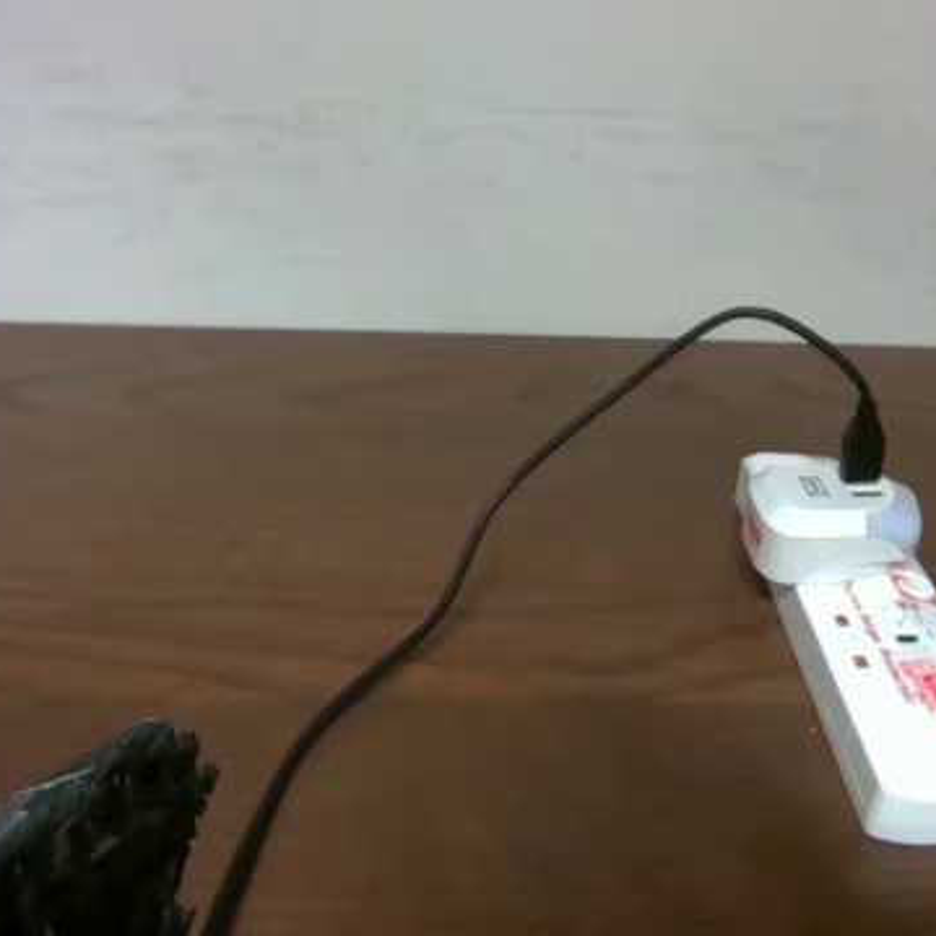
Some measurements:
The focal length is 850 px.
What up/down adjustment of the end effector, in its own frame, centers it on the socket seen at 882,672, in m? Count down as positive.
0.126

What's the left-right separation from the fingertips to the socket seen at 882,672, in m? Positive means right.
0.109

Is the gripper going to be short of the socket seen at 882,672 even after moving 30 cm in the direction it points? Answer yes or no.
no

